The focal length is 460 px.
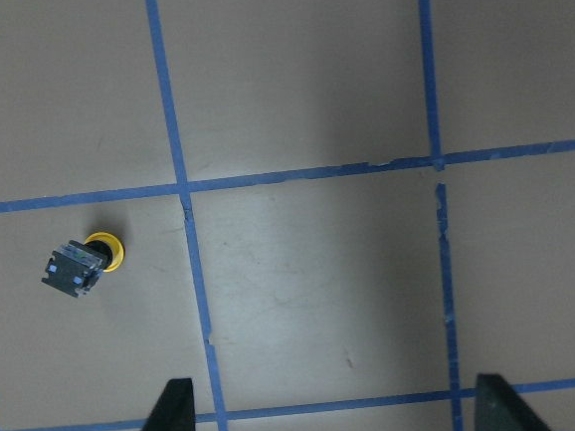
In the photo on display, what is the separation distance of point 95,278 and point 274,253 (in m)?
0.16

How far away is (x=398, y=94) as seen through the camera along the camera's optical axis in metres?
0.42

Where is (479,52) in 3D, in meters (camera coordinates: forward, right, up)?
(0.411, 0.171, 0.146)

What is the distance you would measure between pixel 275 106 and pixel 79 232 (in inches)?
8.84

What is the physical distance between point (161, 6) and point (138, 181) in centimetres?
15.8

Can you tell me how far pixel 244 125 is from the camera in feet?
1.40

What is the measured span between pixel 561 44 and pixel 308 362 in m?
0.38

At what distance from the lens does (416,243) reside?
0.44 meters

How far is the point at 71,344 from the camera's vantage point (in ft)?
1.54

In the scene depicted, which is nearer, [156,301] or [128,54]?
[128,54]

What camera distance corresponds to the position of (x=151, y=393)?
477 mm

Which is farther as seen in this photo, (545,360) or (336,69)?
(545,360)

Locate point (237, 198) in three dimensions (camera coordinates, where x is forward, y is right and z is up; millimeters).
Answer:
(439, -48, 16)

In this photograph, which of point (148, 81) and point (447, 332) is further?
point (447, 332)

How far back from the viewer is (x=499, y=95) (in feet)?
1.37

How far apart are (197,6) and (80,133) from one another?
15.9 centimetres

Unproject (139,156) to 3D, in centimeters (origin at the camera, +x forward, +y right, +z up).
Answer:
(43.5, -13.8, 5.5)

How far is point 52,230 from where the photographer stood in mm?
450

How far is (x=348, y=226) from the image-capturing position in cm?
44.1

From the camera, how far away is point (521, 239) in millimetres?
439

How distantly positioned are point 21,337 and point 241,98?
328 mm
